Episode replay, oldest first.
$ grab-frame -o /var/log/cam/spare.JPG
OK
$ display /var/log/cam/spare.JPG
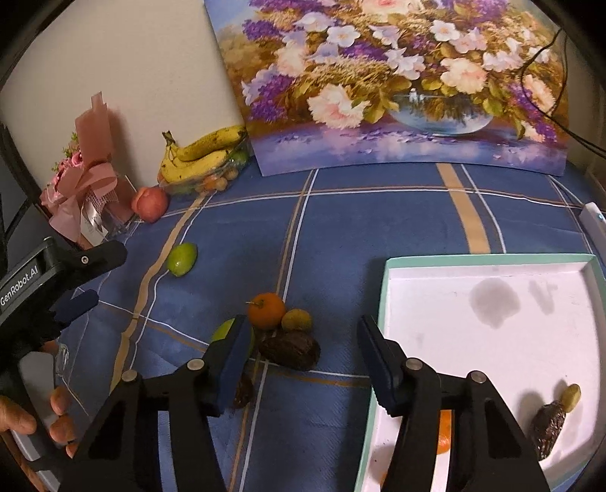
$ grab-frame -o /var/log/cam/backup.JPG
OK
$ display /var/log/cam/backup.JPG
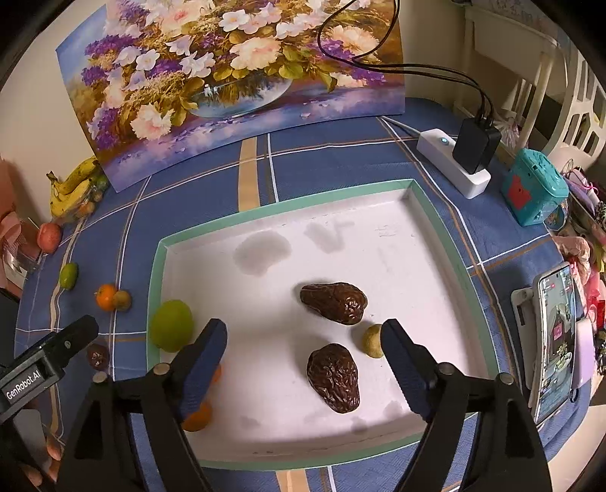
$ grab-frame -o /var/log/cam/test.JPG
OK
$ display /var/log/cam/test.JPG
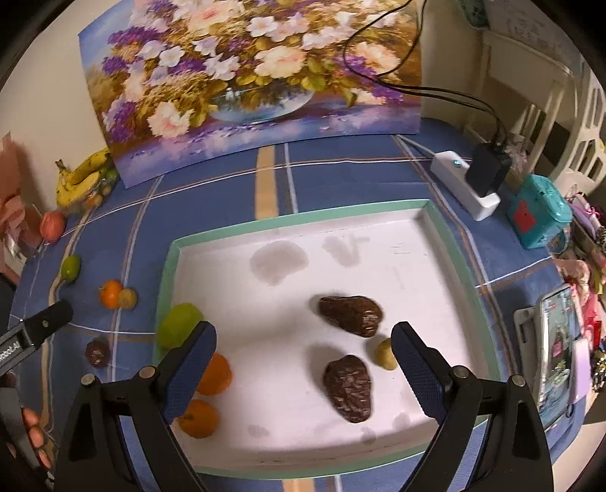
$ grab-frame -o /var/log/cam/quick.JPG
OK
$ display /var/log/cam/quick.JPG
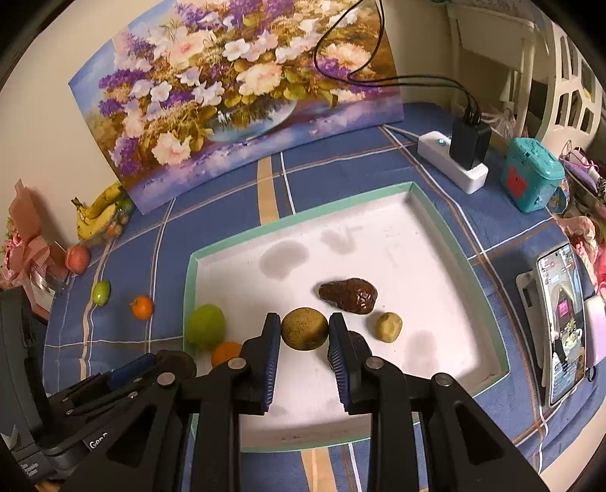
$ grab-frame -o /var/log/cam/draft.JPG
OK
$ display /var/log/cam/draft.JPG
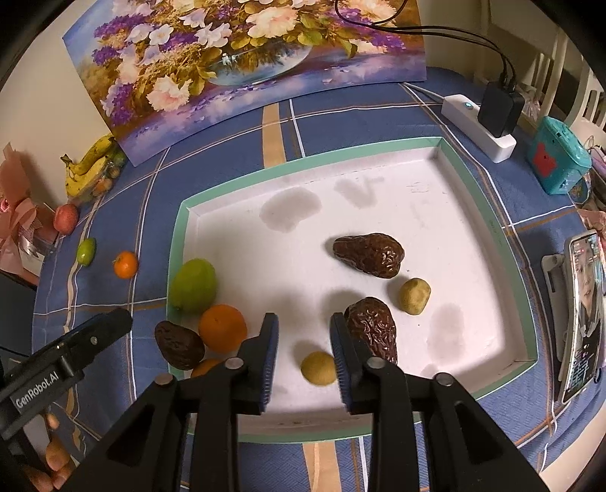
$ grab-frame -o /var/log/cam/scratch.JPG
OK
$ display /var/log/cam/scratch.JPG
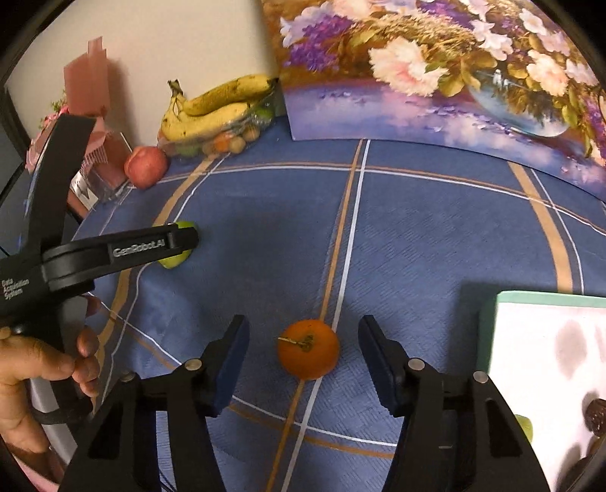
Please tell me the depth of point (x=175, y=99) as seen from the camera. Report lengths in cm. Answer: 28.6 cm.
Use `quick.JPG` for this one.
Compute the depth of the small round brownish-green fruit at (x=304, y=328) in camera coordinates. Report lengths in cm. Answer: 11.8 cm.
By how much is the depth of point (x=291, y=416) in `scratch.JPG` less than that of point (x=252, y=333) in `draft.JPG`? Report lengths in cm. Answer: 6.4 cm.
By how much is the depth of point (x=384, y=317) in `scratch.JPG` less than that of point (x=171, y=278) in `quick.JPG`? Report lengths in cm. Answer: 16.3 cm.
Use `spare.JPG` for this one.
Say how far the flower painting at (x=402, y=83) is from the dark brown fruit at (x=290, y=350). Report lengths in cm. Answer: 34.8 cm.
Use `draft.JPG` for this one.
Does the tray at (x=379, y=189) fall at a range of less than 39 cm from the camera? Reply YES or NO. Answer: YES.
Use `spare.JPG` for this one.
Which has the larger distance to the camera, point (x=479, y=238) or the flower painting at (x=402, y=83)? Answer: The flower painting at (x=402, y=83).
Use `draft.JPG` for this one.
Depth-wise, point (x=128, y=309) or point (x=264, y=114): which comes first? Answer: Point (x=128, y=309).
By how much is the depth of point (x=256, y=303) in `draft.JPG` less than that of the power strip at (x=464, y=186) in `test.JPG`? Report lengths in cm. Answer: 5.3 cm.
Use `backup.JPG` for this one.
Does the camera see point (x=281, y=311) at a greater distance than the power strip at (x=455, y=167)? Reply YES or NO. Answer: NO.
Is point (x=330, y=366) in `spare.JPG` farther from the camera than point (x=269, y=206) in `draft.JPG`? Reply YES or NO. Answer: NO.
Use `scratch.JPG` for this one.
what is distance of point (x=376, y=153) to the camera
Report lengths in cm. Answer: 22.9 cm.
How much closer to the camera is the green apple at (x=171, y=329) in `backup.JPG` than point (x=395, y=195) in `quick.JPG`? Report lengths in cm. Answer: 8.1 cm.
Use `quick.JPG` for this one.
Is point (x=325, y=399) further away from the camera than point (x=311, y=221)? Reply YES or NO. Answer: NO.
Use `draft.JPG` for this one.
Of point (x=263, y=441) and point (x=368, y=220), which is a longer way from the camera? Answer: Point (x=368, y=220).
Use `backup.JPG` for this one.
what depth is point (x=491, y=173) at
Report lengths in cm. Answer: 25.2 cm.
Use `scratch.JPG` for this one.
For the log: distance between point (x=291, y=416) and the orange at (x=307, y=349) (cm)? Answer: 5.1 cm.
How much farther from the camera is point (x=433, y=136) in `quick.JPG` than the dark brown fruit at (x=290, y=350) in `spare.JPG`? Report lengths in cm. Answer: 10.8 cm.
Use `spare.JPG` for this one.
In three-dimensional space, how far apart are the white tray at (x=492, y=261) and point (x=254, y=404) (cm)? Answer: 25.2 cm.
